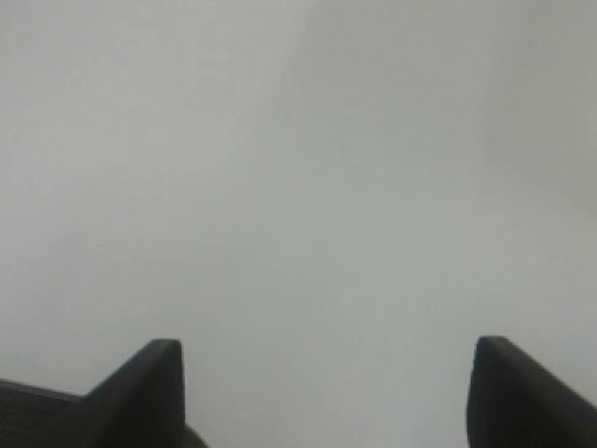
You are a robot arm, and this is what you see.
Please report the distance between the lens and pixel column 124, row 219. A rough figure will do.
Looks like 394 mm.
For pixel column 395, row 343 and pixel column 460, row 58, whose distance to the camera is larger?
Pixel column 460, row 58, it's more distant.
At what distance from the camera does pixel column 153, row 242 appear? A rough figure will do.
It's 385 mm away.
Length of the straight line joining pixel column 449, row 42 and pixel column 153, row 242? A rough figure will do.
I'd say 268 mm.
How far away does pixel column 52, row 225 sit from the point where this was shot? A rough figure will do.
Pixel column 52, row 225 sits about 394 mm away.
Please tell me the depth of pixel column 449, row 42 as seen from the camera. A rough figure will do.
Somewhere near 469 mm.
